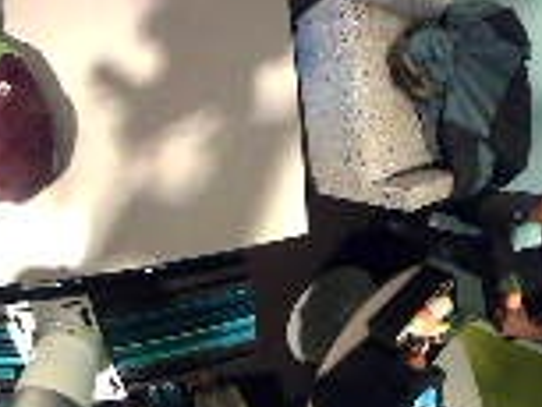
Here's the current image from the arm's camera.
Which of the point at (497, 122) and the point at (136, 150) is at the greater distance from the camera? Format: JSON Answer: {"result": "point at (497, 122)"}
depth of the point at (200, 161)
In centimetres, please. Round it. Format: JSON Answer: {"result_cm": 31}
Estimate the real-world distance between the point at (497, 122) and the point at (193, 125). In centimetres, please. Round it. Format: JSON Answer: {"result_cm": 113}
